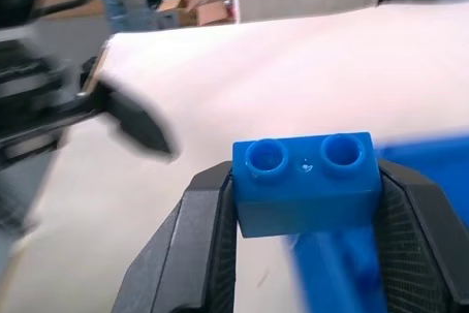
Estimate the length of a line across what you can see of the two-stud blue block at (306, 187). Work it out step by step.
Actual size ≈ 2.2 cm
Edge pixels: (303, 137), (310, 231)
Apparent size = √((310 - 303)² + (231 - 137)²) = 94 px
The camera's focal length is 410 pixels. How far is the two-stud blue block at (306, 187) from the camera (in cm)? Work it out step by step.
Depth = focal length · actual size / apparent size = 410 · 2.2 / 94 = 9.6 cm
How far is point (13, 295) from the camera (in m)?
0.234
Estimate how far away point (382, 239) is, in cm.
8.7
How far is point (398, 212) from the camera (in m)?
0.077
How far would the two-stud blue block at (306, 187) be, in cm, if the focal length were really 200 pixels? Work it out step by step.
Depth = focal length · actual size / apparent size = 200 · 2.2 / 94 = 4.7 cm
